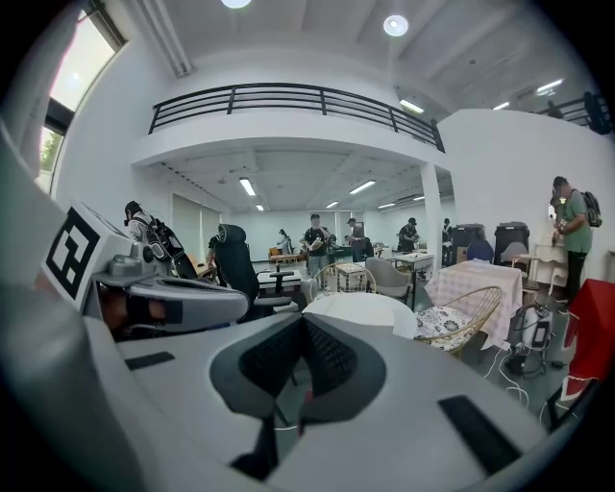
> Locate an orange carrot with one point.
I can't spot any orange carrot.
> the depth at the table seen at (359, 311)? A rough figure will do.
0.5 m from the camera.
